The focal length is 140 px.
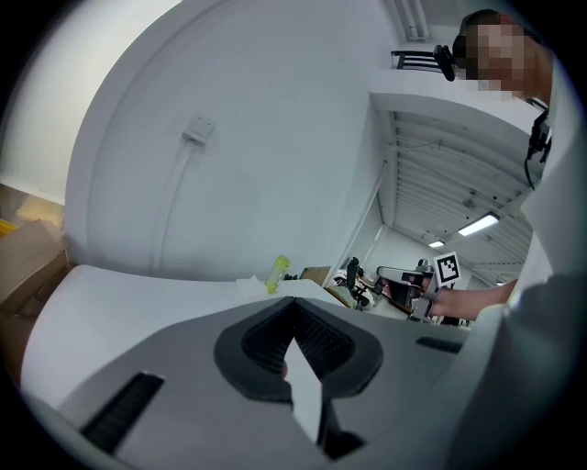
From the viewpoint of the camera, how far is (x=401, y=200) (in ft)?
9.629

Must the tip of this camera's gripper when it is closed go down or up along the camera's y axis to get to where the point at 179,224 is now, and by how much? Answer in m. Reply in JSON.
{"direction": "up", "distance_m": 0.087}

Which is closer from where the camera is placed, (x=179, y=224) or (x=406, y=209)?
(x=179, y=224)

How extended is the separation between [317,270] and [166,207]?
4.360 ft

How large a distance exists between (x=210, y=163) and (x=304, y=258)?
0.944 metres

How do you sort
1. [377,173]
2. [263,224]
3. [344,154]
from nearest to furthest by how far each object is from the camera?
[263,224]
[344,154]
[377,173]

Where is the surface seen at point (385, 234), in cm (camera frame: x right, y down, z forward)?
(364.6, 3.1, 486.0)

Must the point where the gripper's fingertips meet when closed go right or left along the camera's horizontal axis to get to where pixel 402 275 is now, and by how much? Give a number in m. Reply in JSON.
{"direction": "right", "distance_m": 0.238}

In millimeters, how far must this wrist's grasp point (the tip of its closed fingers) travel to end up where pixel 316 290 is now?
780

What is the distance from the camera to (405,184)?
88.66 inches

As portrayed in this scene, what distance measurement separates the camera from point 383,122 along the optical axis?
1052 millimetres

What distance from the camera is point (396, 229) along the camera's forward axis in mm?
4691

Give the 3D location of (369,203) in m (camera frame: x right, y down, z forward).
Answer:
(1.057, -0.422, 1.758)

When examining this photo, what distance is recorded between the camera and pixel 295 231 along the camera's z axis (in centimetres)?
90.9

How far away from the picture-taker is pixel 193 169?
379mm

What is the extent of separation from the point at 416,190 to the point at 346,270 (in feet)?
7.462

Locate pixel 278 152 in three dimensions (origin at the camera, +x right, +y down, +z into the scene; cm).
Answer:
(-6.5, -36.5, 57.1)

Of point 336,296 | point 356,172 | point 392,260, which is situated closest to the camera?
point 356,172

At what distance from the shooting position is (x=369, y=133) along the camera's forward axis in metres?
1.053

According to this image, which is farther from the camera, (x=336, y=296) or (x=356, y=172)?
(x=336, y=296)

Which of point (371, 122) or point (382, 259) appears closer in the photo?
point (371, 122)

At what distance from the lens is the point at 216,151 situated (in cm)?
40.5

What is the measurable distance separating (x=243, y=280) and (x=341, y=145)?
1.024 metres

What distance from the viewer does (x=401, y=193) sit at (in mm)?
2643

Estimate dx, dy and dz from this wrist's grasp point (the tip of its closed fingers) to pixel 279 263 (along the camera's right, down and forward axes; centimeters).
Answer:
(-6.4, 7.2, 45.4)

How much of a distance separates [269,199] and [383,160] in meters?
1.956

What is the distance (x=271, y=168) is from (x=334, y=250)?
1245 mm
